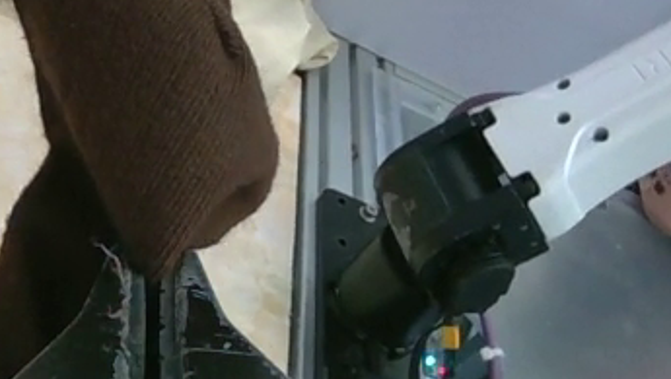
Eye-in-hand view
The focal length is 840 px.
In this picture, how far from the camera is the point at (269, 315)? Use a full sentence.
By my estimate, the point at (269, 315) is 20.4 inches from the camera.
distance from camera to the point at (277, 4)? Use a full sentence.
By my estimate, the point at (277, 4) is 25.5 inches from the camera.
What distance is the point at (469, 201) from the camera at? Use a full sentence.
In camera coordinates, the point at (469, 201) has a depth of 17.6 inches.
Which object lies further away from the lens, the point at (166, 214) or the point at (456, 232)? Use a full sentence.
Between the point at (166, 214) and the point at (456, 232), the greater distance from the camera belongs to the point at (456, 232).
How far does the point at (512, 65) lie from the point of view of this shot? Use a full sentence.
The point at (512, 65) has a depth from the camera of 32.1 inches.
Estimate the distance from the camera to the point at (28, 137). Use a full sentence.
Measured from the camera, the point at (28, 137) is 19.5 inches away.
Measure the point at (512, 65) to the point at (28, 137), straight line. Use a full sentence.
The actual distance between the point at (512, 65) and the point at (28, 137) is close to 18.8 inches.
